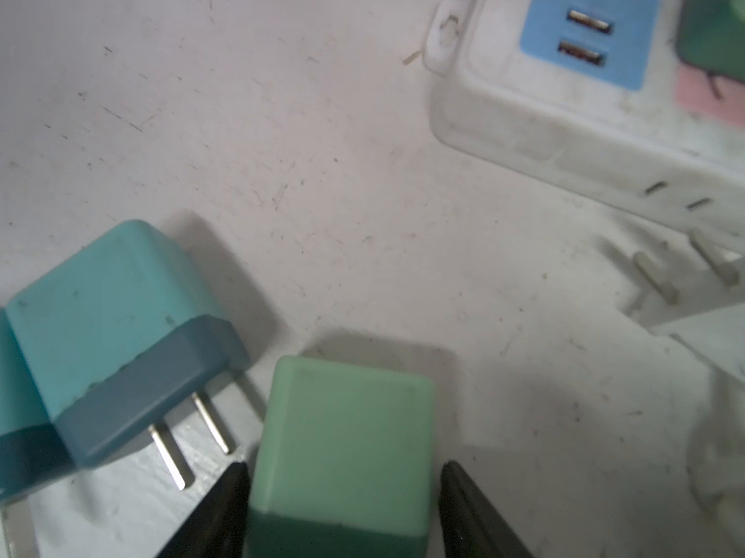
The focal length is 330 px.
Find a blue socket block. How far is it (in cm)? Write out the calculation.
Position in the image: (592, 35)
Endpoints: (526, 19), (650, 45)
Size in the image = √((650 − 526)² + (45 − 19)²) = 127 px
Physical size ≈ 3.4 cm
Depth = focal length × physical size / size in the image = 330 × 3.4 / 127 = 8.8 cm
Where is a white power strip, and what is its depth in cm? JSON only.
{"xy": [615, 144], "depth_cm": 8.8}
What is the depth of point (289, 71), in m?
0.121
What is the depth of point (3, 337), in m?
0.082
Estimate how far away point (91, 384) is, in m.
0.076
